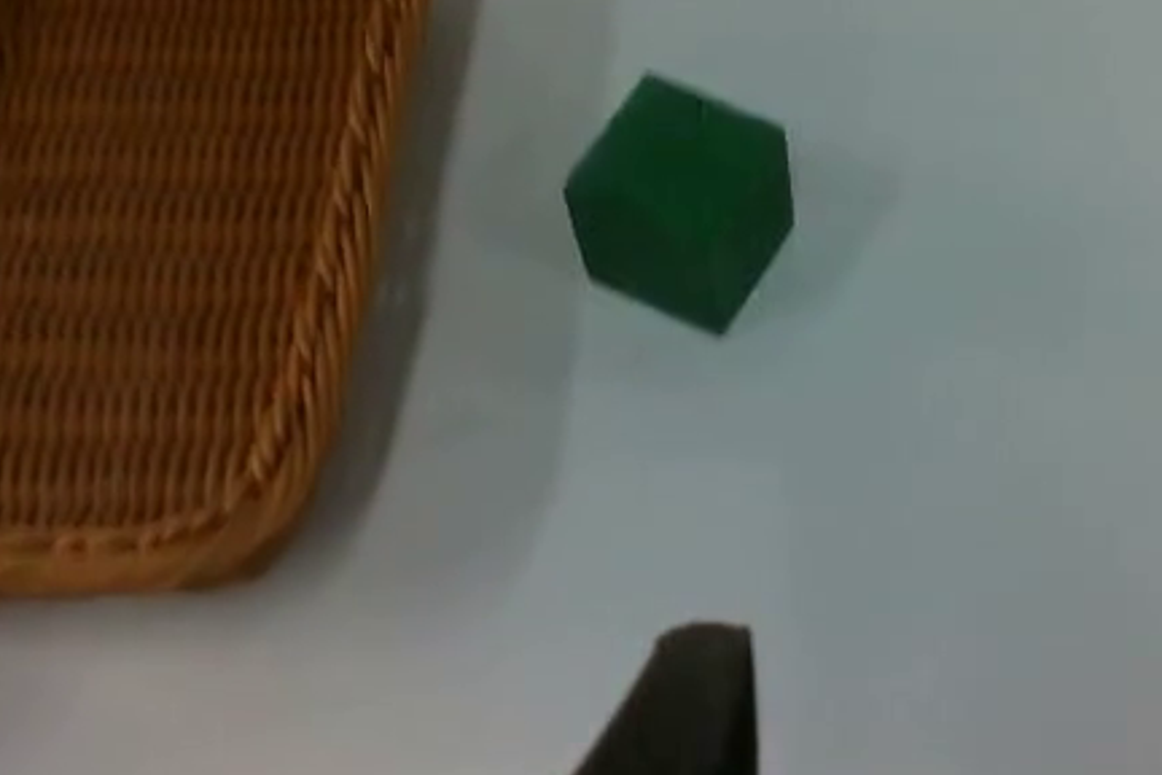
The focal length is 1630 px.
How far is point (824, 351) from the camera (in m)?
0.50
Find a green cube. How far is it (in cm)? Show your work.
Pixel: (679, 192)
Opposite edges: (586, 159), (778, 243)
Apparent span = sqrt((778 - 586)^2 + (243 - 159)^2) = 210 px
Physical span: about 6.6 cm
Depth = focal length * physical span / apparent span = 1630 * 6.6 / 210 = 51.2 cm
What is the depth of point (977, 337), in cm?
50.0
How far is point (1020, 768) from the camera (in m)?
0.43
